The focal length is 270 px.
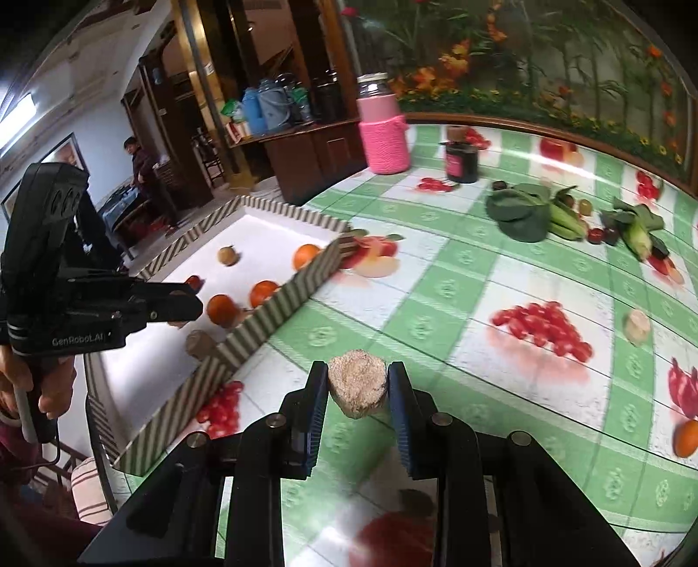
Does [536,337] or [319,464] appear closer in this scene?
[319,464]

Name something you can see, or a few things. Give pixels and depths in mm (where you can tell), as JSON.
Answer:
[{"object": "beige rough chunk", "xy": [358, 384], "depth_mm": 109}, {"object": "tray", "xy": [279, 314], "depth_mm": 227}, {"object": "pale chunk", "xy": [637, 325]}]

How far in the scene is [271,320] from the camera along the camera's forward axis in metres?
0.221

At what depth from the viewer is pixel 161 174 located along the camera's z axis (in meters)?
2.793

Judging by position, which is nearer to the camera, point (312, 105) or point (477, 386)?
point (477, 386)

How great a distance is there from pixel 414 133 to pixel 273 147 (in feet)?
4.018

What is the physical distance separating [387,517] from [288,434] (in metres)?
0.099

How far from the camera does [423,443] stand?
0.230ft

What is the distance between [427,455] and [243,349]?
0.179 meters

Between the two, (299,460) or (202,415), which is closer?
(299,460)

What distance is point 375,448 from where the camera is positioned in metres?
0.147

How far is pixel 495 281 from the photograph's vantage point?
0.726 feet

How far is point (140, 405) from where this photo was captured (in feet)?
0.610

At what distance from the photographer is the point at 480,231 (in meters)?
0.276

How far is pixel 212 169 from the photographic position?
3591 mm

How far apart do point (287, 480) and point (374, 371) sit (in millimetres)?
102

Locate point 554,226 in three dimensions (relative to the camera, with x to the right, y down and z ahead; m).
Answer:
(0.232, -0.087, 0.244)

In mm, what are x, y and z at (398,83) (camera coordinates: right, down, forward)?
(202, -1052, 979)
